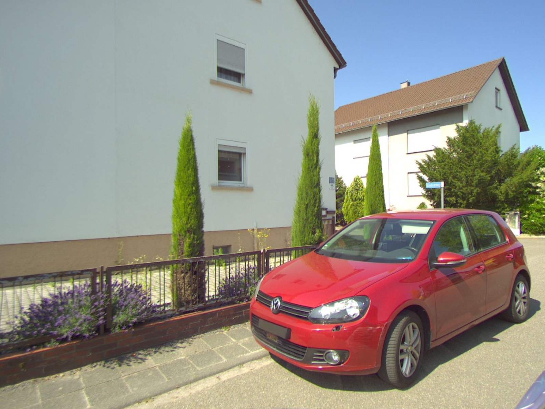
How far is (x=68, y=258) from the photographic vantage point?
6899mm

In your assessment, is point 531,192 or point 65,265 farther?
point 531,192

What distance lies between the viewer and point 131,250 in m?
7.62

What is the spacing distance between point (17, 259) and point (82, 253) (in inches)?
40.8

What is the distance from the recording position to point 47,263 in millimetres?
6699

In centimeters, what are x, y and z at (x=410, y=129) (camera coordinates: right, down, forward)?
(923, -482, 2209)

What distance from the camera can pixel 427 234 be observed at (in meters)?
3.55

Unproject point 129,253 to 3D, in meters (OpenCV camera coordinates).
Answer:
(-3.14, 1.03, 7.58)

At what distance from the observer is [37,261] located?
6602 mm

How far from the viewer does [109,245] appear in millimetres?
7349

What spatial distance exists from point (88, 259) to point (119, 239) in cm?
69

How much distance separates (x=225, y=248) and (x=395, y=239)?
508 cm

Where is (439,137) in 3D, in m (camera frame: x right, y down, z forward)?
(10.42, -4.01, 20.64)

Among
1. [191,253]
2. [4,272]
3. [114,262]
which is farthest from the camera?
[191,253]

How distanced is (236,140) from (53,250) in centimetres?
487

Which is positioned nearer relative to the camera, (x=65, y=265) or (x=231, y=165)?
(x=65, y=265)

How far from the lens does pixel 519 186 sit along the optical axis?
15.5m

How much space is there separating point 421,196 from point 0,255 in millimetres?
21097

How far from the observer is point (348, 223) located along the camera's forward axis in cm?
462

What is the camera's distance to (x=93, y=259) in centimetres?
717

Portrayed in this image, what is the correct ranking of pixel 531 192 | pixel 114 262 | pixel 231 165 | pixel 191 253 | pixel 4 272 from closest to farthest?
pixel 4 272
pixel 114 262
pixel 191 253
pixel 231 165
pixel 531 192

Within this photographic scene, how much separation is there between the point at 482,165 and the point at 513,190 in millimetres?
1820

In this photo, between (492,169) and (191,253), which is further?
(492,169)
